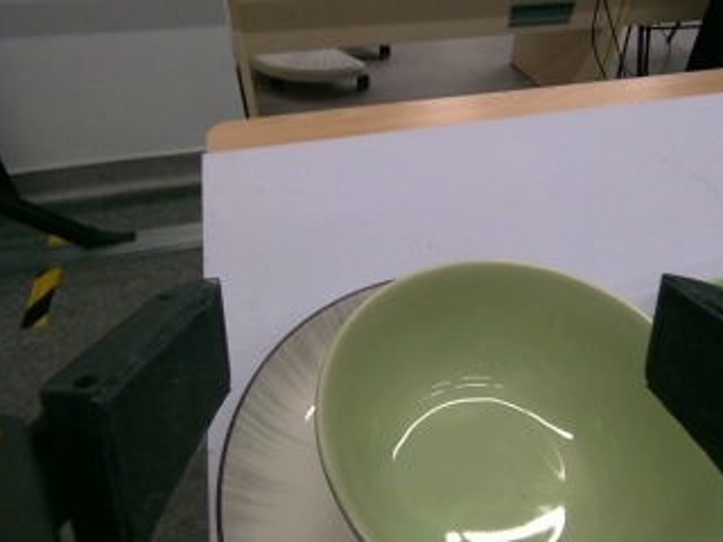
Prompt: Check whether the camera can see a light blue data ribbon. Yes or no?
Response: No.

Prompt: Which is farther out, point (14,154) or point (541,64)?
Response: Point (541,64) is deeper.

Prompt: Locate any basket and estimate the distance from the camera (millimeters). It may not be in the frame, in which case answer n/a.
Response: n/a

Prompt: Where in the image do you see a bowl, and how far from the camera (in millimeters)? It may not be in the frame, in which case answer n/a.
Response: (518,396), 206 mm

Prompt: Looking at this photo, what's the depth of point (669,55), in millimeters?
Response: It's 1764 mm away.

